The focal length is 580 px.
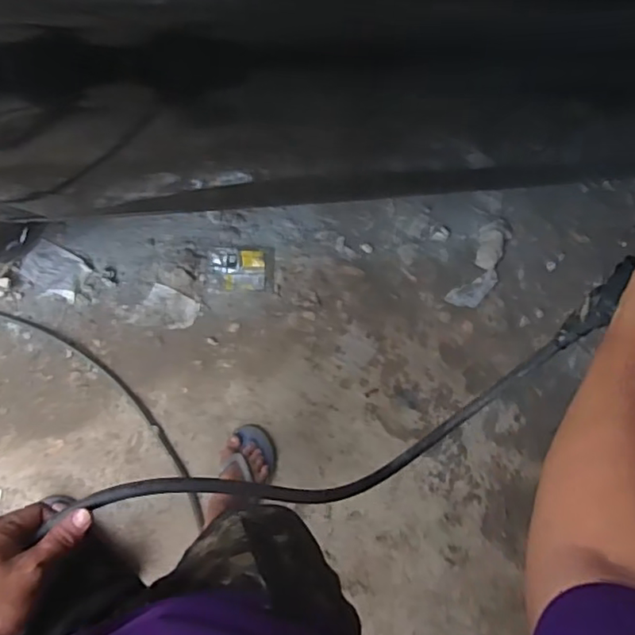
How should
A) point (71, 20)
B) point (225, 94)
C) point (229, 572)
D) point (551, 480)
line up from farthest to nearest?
point (225, 94) > point (71, 20) > point (229, 572) > point (551, 480)

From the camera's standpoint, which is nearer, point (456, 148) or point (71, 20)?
point (71, 20)

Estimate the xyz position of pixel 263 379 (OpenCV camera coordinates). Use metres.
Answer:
(-0.138, 0.158, 1.473)

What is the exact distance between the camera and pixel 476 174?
1.526 meters

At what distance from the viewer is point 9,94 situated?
133.8cm

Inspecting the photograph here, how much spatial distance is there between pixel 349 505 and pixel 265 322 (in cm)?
50.6

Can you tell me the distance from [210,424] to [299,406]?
0.738 ft

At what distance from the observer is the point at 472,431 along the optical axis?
58.56 inches

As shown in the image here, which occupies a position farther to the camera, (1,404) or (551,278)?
(551,278)

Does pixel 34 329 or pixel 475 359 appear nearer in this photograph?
pixel 34 329

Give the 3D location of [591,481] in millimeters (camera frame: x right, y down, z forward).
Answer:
(208, 124, 439)

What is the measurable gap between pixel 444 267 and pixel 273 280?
450mm

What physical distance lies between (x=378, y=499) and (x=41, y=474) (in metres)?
0.824

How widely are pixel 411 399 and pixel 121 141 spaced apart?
983 mm

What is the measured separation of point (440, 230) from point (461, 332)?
279 mm

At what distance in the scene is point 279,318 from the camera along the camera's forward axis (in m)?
1.480

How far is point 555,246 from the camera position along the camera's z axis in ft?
5.291

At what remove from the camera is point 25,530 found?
50.5cm

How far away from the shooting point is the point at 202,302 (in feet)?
4.766

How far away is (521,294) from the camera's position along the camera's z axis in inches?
60.74

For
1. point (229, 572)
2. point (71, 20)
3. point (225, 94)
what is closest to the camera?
point (229, 572)

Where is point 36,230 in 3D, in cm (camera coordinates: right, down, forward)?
(-56.5, -17.5, 116.5)

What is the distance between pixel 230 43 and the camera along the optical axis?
1400mm
